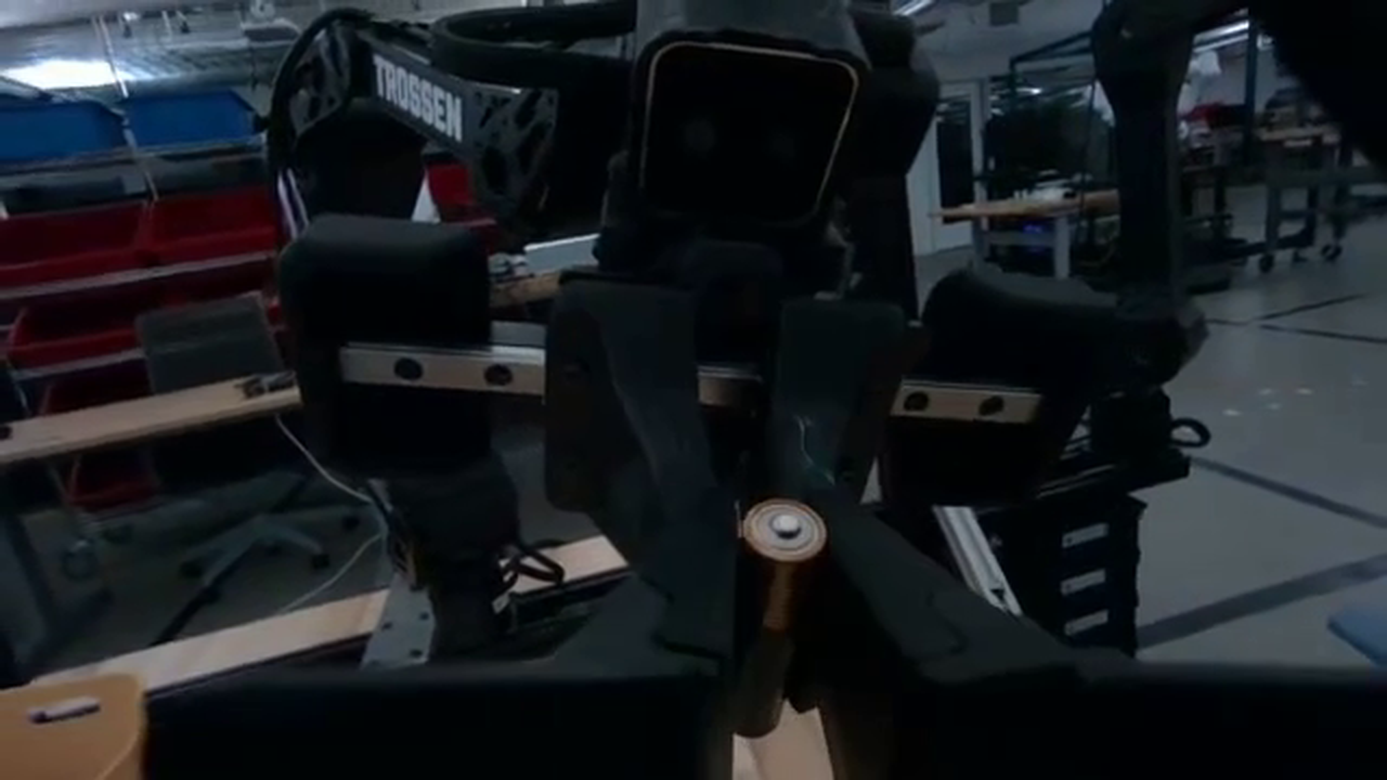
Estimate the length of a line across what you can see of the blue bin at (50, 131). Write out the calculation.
Physical size ≈ 24.3 cm
Edge pixels: (62, 102), (62, 159)
Size in pixels = 159 − 102 = 57 px
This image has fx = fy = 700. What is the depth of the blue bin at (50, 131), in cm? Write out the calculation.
Distance = focal length × physical size ÷ size in pixels = 700 × 24.3 ÷ 57 = 298.4 cm
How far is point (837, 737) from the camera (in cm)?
8.2
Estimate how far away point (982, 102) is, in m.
4.677
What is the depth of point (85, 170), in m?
3.117
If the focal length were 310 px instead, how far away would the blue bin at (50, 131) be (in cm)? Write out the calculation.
Distance = focal length × physical size ÷ size in pixels = 310 × 24.3 ÷ 57 = 132.2 cm
